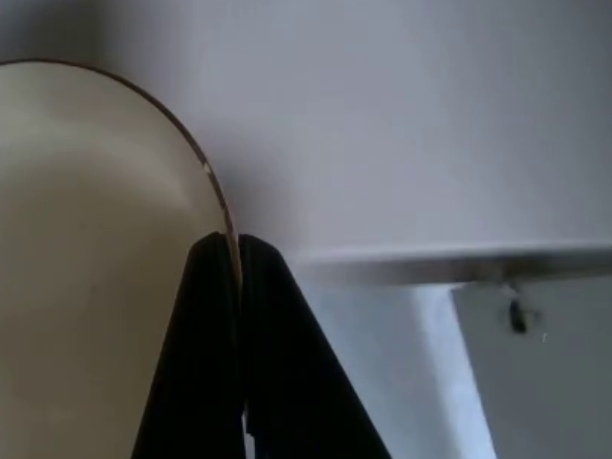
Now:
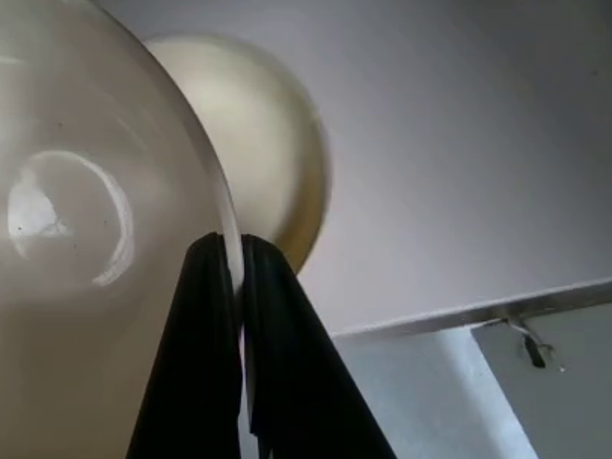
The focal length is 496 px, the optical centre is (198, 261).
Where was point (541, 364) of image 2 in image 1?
[522, 329]
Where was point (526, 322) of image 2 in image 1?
[519, 286]
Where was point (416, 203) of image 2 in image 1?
[474, 128]
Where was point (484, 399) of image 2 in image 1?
[441, 358]
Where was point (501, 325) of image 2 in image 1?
[488, 287]
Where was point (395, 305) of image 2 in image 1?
[429, 238]
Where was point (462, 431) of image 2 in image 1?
[413, 385]
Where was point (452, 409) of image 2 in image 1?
[409, 364]
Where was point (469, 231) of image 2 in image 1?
[525, 169]
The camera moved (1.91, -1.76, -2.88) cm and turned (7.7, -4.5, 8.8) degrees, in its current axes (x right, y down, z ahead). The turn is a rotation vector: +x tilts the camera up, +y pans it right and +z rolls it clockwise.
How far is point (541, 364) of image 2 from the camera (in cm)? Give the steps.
Same point in image 1: (522, 329)
Lens distortion: small
With the camera's turn undone = (522, 329) rotated by (-7.7, 4.5, -8.8) degrees = (601, 346)
Shift in x = 601 - 541 = 60 px
Pixels from centre = 601 - 198 = 403 px
Depth = (focal length * move right - pixels from centre * move ahead) / shift = (496 * 1.91 - 403 * (-2.88)) / 60 = (947.36 - (-1160.64)) / 60 = 2108 / 60 = 35.1 cm
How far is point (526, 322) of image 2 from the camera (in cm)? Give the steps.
Same point in image 1: (519, 286)
Lens distortion: small
With the camera's turn undone = (519, 286) rotated by (-7.7, 4.5, -8.8) degrees = (586, 301)
Shift in x = 586 - 526 = 60 px
Pixels from centre = 586 - 198 = 388 px
Depth = (focal length * move right - pixels from centre * move ahead) / shift = (496 * 1.91 - 388 * (-2.88)) / 60 = (947.36 - (-1117.44)) / 60 = 2064.8 / 60 = 34.4 cm
